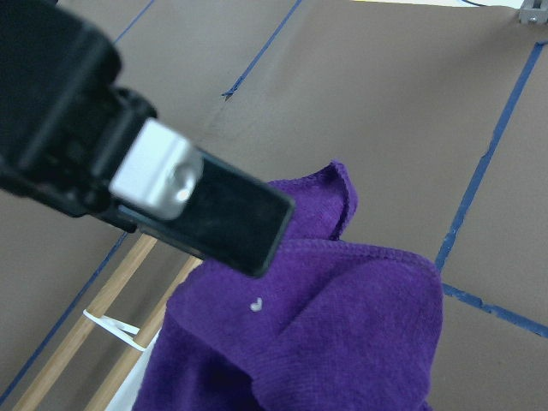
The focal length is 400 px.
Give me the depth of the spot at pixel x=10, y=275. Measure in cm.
62.2

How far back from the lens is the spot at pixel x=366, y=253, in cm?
16.0

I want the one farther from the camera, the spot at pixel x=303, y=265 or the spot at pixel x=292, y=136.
spot at pixel x=292, y=136

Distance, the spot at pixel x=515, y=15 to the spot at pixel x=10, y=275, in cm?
82.9

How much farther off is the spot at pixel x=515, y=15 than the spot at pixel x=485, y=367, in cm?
17.8

